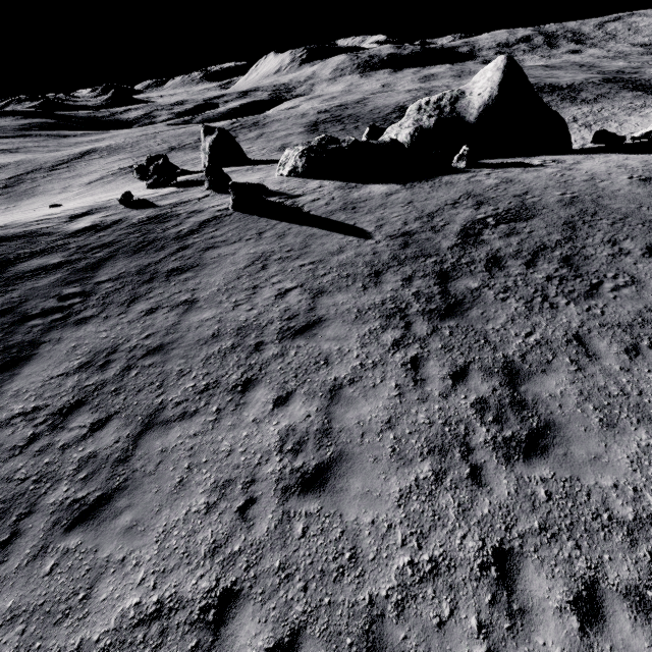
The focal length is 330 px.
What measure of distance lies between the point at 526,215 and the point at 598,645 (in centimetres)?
1367

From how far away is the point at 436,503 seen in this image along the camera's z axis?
18.1 ft

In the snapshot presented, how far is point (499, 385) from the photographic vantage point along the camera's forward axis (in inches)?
285

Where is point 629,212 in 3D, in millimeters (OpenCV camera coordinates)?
(12028, -4508, 12938)

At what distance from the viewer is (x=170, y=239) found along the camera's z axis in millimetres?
14203

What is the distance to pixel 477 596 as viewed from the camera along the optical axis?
4.55 metres

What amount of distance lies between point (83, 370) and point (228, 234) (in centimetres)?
788

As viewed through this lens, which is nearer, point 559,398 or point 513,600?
point 513,600

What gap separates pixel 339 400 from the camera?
7.30 metres

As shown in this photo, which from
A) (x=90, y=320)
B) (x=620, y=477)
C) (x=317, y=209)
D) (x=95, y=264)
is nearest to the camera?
(x=620, y=477)

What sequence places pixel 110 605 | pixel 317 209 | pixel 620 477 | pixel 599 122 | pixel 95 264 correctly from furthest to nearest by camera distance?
1. pixel 599 122
2. pixel 317 209
3. pixel 95 264
4. pixel 620 477
5. pixel 110 605

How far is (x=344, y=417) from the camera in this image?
6.98m

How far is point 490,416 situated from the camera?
264 inches

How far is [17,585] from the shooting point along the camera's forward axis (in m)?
5.16

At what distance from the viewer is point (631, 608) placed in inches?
170

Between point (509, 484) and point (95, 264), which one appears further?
point (95, 264)

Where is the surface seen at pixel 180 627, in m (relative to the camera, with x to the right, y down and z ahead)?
(-2.05, 4.25, 4.60)

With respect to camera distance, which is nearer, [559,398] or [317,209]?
[559,398]

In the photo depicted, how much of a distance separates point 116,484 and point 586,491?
27.6 feet

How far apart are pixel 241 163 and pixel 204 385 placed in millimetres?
38309

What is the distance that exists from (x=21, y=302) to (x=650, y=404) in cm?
1753

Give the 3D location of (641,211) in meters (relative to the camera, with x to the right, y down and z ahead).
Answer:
(12.49, -4.54, 12.91)

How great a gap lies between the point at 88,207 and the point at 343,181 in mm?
15521
